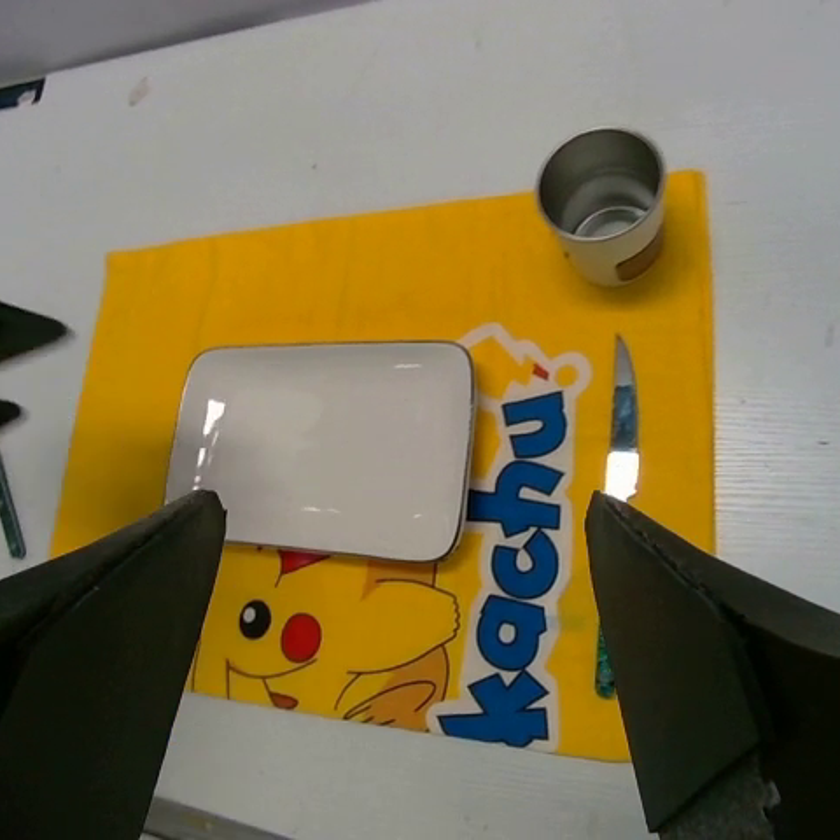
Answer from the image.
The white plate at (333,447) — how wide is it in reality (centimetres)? 15.6 cm
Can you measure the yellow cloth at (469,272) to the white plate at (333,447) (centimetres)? 16.7 cm
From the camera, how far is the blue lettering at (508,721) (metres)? 0.437 m
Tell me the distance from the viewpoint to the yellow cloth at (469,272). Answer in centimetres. 52.1 cm
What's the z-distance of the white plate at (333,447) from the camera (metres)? 0.507 m
